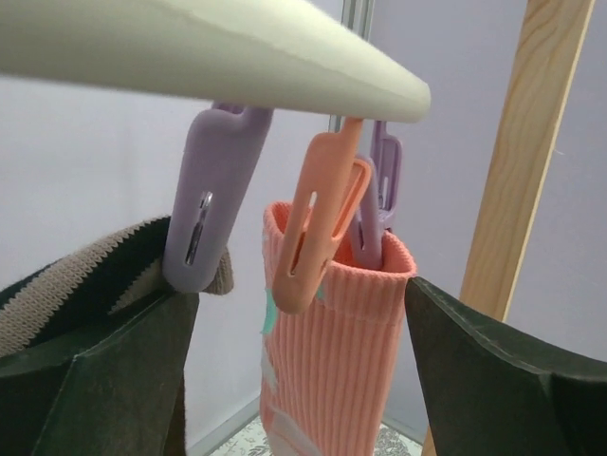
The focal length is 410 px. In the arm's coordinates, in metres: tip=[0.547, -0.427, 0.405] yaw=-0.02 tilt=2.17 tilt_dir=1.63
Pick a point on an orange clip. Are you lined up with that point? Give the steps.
Orange clip: at (321, 228)
Where the gripper would land, going straight down: (302, 283)
Gap right in the picture ≈ 0.004 m
Gap up in the picture ≈ -0.007 m, after correcting for the viewing angle (in raw pixels, the point is above the landing spot)
Picture right, in the arm's axes = (cos(yaw), sin(yaw)) = (cos(-0.02), sin(-0.02)) = (1.000, -0.020)
Picture up, in the arm's axes = (-sin(yaw), cos(yaw)) = (0.020, 1.000)
Move = gap right × picture right + gap up × picture up = 0.004 × (1.000, -0.020) + (-0.007) × (0.020, 1.000) = (0.004, -0.007) m
Goal = tip + move = (0.547, -0.427) + (0.004, -0.007) = (0.551, -0.434) m
Distance to move = √(0.004² + (-0.007)²) = 0.008 m
Lined up (within 0.02 m)? 0.008 < 0.02, so yes
